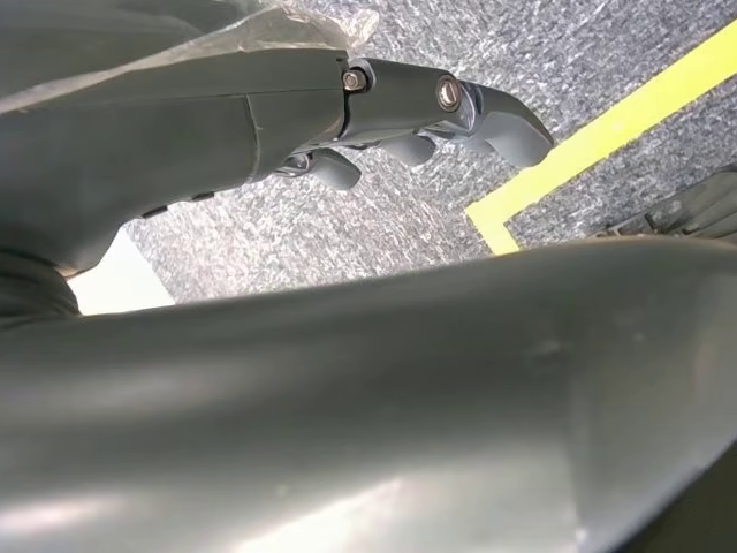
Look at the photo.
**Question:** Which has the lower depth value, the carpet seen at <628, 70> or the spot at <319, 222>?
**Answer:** carpet seen at <628, 70>

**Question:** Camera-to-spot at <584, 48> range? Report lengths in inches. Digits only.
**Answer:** 22.7

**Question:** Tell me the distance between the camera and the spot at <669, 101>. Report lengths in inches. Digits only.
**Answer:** 21.4

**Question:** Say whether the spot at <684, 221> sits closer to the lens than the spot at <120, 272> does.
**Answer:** yep

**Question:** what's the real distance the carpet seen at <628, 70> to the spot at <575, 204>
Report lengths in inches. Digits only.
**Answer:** 6.9

